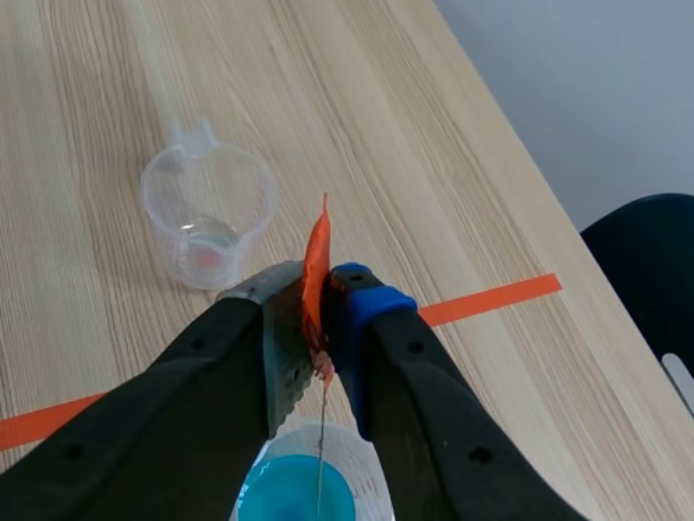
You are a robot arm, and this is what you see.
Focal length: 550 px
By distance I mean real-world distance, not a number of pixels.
Euclidean the spot at pixel column 52, row 213–the spot at pixel column 347, row 309 ... 41.8 centimetres
the spot at pixel column 347, row 309 depth from viewpoint ... 10.6 centimetres
measured depth of the spot at pixel column 110, row 179 ... 47.7 centimetres
the spot at pixel column 576, row 309 depth ... 53.5 centimetres
depth at the spot at pixel column 620, row 478 ... 45.4 centimetres
range delta the spot at pixel column 533, row 270 minus the spot at pixel column 52, row 213 ... 9.8 centimetres
the spot at pixel column 630, row 137 / the spot at pixel column 110, row 179 distance ... 91.7 centimetres
